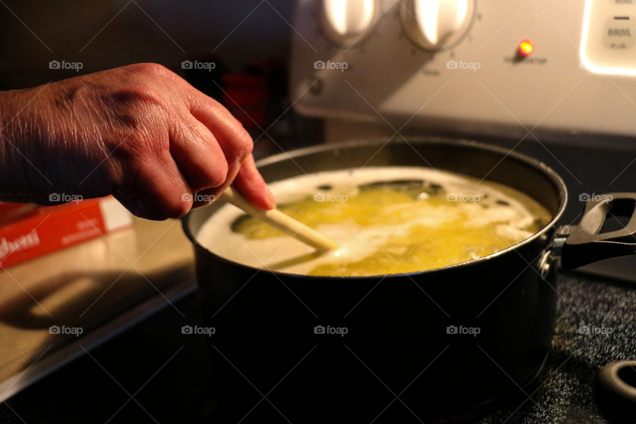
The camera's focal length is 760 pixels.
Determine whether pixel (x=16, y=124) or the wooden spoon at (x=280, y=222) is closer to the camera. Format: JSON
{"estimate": "pixel (x=16, y=124)"}

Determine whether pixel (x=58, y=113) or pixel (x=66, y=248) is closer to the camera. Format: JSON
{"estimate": "pixel (x=58, y=113)"}

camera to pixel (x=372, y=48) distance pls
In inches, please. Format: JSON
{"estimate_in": 21.4}

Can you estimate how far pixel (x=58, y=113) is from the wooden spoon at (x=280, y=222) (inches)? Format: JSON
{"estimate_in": 5.8}

